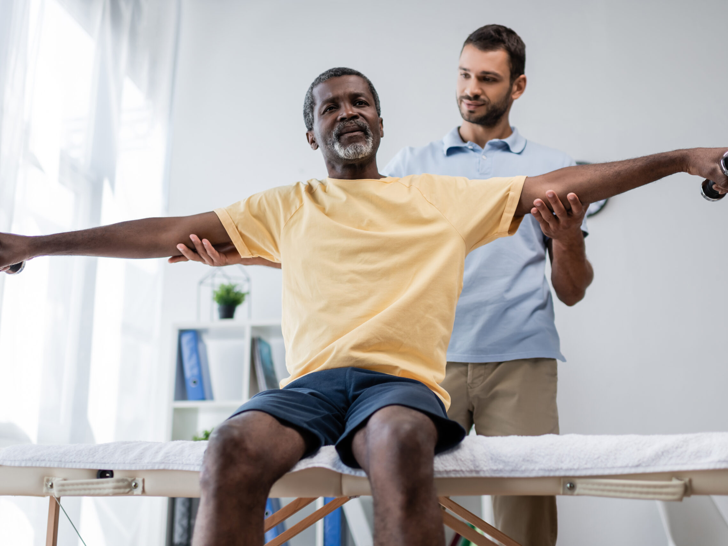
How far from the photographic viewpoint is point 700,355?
2394mm

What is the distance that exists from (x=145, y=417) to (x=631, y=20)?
2569 mm

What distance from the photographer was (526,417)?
63.5 inches

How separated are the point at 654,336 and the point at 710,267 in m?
0.33

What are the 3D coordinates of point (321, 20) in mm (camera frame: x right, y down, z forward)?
(-192, -1151, 2989)

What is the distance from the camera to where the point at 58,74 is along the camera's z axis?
2198mm

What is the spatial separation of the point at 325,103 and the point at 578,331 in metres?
1.48

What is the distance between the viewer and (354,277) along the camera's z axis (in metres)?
1.29

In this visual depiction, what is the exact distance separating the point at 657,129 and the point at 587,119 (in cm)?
27

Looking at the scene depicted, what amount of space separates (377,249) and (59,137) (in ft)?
4.73

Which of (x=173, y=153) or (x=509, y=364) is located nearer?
(x=509, y=364)

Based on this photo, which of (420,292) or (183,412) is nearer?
(420,292)

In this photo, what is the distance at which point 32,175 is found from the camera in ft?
6.70

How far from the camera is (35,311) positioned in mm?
2044

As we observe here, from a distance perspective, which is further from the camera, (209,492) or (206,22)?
(206,22)

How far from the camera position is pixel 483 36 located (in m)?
1.92

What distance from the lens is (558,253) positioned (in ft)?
5.49

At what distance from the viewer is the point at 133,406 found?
2.58m

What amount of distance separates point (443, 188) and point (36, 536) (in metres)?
1.61

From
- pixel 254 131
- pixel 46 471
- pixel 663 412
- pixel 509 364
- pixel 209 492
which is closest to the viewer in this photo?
pixel 209 492

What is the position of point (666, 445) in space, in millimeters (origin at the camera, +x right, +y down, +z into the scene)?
(459, 263, 1002)

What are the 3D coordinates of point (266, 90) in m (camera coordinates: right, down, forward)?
(-0.45, -0.83, 2.99)

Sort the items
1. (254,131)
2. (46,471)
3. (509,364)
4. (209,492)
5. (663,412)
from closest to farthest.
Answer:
(209,492) → (46,471) → (509,364) → (663,412) → (254,131)
